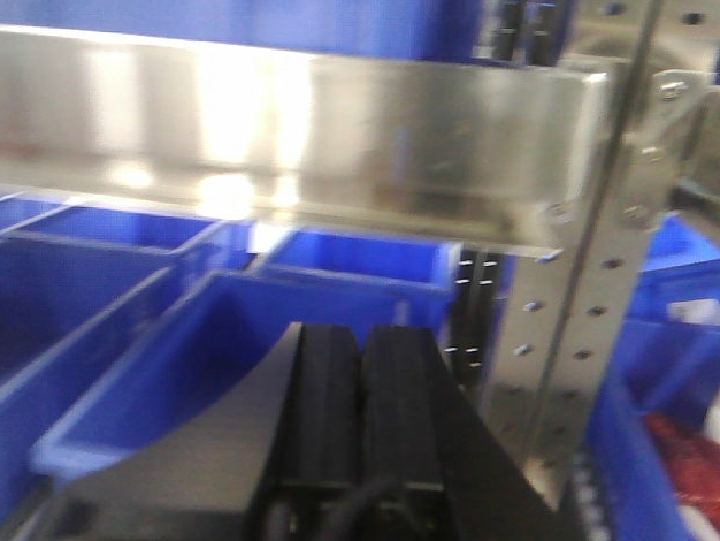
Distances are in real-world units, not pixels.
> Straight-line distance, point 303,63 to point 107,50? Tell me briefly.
About 4.4 inches apart.
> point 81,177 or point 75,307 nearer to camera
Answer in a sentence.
The closer one is point 81,177.
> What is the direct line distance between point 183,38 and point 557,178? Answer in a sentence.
It comes to 9.7 inches.
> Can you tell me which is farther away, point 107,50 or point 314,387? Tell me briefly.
point 107,50
